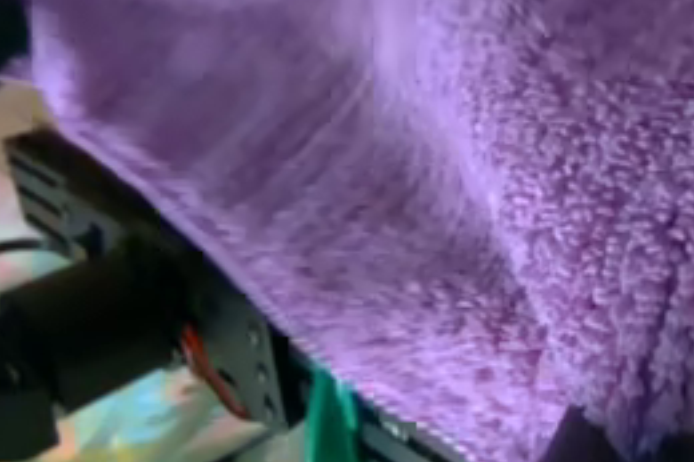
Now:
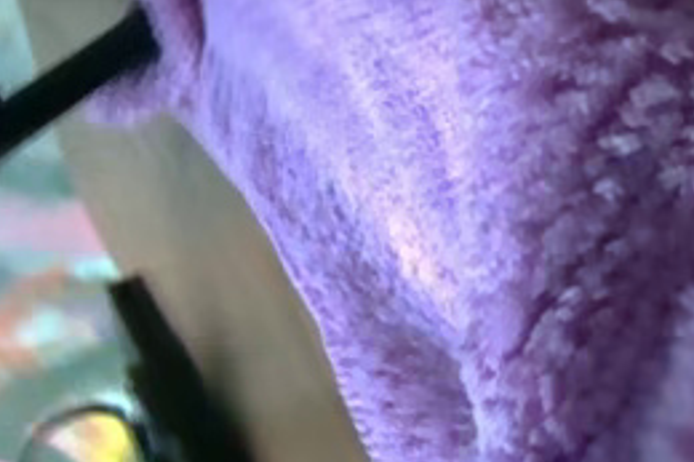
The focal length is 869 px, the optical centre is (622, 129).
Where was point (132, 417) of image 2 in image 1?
[71, 229]
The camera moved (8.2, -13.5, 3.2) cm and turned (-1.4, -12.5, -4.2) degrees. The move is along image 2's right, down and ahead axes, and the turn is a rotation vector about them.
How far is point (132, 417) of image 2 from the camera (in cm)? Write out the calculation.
Match in image 1: (71, 229)
Lens distortion: small
With the camera's turn undone = (71, 229) rotated by (1.4, 12.5, 4.2) degrees = (304, 168)
Disparity in y = 168 - 417 = -249 px
Pixels from centre = 168 - 129 = 39 px
Depth = (focal length * move down - pixels from centre * move ahead) / disparity = (869 * (-13.5) - 39 * 3.2) / (-249) = (-11731.5 - 124.8) / (-249) = -11856.3 / (-249) = 47.6 cm
